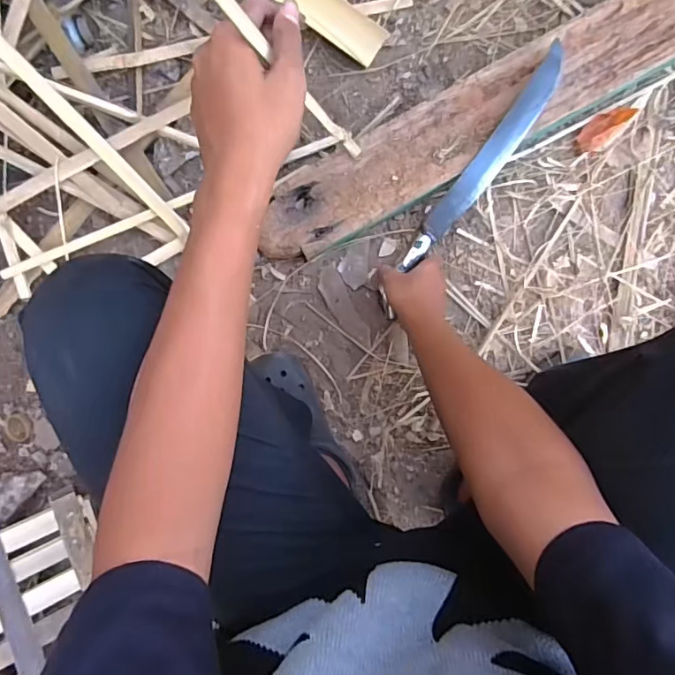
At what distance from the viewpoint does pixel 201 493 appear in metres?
0.311

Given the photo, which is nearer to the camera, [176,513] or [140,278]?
[176,513]

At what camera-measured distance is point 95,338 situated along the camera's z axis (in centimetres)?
33.5

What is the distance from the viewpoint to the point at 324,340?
742 mm

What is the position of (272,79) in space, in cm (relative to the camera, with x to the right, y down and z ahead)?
(-4.2, -16.7, 32.5)

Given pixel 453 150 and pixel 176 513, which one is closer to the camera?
pixel 176 513

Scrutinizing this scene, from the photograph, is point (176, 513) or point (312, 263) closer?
point (176, 513)

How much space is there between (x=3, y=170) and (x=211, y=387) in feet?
1.932

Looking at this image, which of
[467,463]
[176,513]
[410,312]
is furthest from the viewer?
[410,312]

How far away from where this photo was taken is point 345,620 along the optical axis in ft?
1.223

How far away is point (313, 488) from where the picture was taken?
452 mm

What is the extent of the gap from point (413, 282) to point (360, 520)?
273 millimetres

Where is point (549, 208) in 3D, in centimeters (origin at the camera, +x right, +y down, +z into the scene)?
(29.1, -17.8, 70.8)

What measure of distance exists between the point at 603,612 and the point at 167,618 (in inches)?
8.85

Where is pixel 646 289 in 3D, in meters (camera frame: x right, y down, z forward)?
(0.424, -0.067, 0.712)

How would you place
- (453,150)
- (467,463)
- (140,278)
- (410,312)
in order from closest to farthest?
1. (140,278)
2. (467,463)
3. (410,312)
4. (453,150)

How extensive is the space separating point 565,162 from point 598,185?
0.055 metres

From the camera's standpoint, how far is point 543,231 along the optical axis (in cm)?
72.0

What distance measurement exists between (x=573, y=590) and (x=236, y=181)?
0.306 metres

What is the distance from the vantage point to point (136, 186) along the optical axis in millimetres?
696

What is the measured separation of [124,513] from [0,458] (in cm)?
58.3

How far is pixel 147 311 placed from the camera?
1.138ft

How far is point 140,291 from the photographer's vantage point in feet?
1.153
